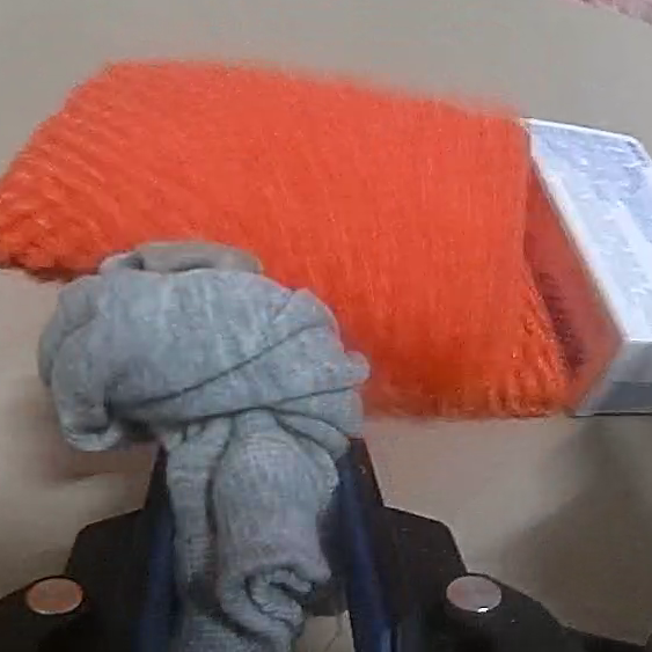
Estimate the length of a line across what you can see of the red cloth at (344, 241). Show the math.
Actual span ≈ 14.8 cm
Endpoints: (6, 173), (533, 280)
Apparent span = √((533 − 6)² + (280 − 173)²) = 538 px
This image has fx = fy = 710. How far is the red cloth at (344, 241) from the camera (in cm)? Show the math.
Depth = focal length × actual span ÷ apparent span = 710 × 14.8 ÷ 538 = 19.5 cm
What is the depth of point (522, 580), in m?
0.142
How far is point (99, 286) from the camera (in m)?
0.110
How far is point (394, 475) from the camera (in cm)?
15.9
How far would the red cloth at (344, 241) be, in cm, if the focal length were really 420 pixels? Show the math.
Depth = focal length × actual span ÷ apparent span = 420 × 14.8 ÷ 538 = 11.6 cm
